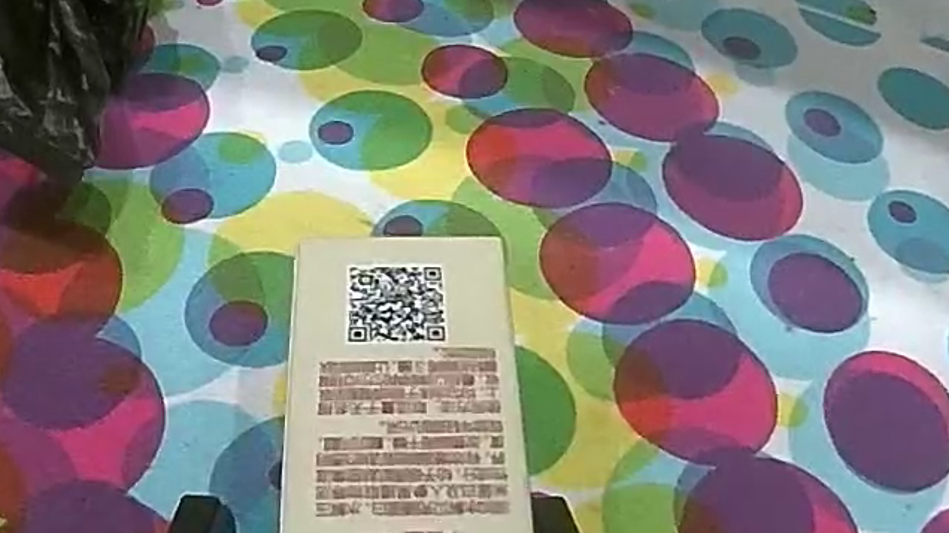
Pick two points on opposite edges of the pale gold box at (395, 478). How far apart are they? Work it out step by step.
Actual span ≈ 2.8 cm
Edges: (282, 478), (527, 478)
Apparent span = 527 − 282 = 245 px
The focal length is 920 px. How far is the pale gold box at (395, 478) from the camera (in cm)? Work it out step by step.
Distance from the camera = focal length × actual span / apparent span = 920 × 2.8 / 245 = 10.5 cm
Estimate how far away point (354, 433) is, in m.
0.107
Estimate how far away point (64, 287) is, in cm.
15.7
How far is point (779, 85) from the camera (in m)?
0.193
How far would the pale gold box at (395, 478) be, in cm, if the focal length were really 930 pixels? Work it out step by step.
Distance from the camera = focal length × actual span / apparent span = 930 × 2.8 / 245 = 10.6 cm
